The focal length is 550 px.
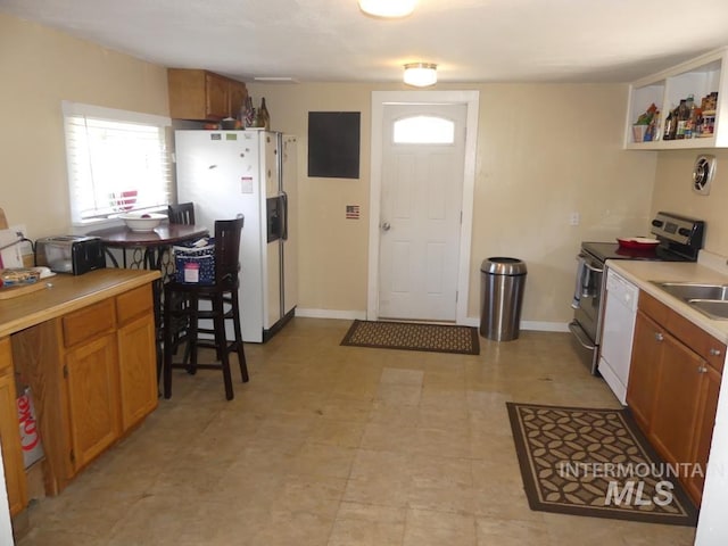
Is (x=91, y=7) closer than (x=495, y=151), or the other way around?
(x=91, y=7)

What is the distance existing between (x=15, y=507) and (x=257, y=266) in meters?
2.62

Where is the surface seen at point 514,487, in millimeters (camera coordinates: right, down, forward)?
(744, 1058, 2717)

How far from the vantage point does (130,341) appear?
2.94 meters

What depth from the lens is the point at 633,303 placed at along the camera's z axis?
3361 mm

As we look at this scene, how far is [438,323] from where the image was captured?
17.7 ft

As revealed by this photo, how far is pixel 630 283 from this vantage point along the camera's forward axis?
3.43m

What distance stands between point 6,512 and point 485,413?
2.62 meters

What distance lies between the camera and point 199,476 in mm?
2754

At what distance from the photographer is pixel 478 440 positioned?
316 centimetres

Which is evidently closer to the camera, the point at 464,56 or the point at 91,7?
the point at 91,7

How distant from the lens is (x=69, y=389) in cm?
251

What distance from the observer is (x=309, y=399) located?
3.64 meters

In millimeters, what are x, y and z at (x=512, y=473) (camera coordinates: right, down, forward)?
(763, 1032, 2830)

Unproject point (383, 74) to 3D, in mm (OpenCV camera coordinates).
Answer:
(160, -1596, 4426)

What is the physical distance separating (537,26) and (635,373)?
206 centimetres

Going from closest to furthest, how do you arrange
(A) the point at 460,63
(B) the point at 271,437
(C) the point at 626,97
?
(B) the point at 271,437
(A) the point at 460,63
(C) the point at 626,97

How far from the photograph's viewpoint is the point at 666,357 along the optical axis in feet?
9.36

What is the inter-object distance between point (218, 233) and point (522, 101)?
299 cm

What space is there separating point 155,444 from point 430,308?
10.0 feet

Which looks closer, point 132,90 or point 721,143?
point 721,143

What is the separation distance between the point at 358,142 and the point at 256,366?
2275 mm

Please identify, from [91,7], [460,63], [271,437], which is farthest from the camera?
[460,63]
